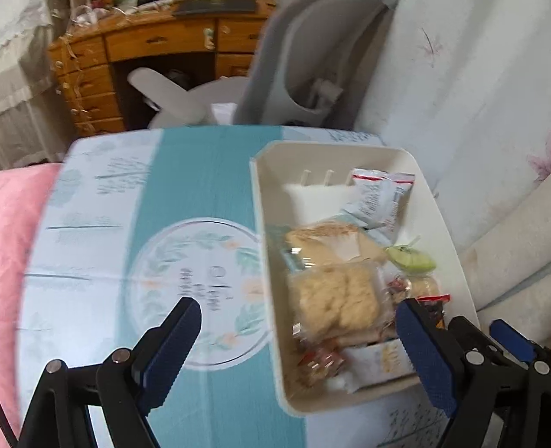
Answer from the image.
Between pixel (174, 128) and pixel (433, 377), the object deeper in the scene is pixel (174, 128).
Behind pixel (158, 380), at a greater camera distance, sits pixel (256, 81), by 35.0 centimeters.
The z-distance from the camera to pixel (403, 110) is 42.2 centimeters.
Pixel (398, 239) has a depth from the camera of 38.9 centimeters.
